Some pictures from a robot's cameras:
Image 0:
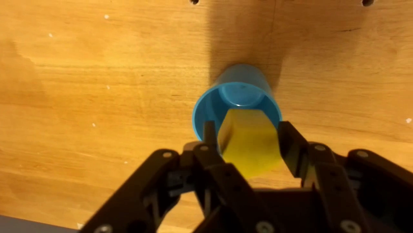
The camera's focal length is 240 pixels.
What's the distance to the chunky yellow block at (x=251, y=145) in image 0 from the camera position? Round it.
16 centimetres
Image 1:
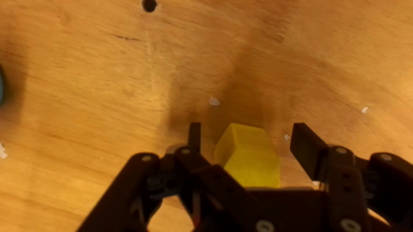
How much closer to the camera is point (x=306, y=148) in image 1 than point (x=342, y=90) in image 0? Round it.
11 centimetres
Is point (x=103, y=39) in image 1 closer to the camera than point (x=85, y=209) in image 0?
yep
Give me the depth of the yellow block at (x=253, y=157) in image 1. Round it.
13 centimetres
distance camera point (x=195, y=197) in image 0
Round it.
38 centimetres
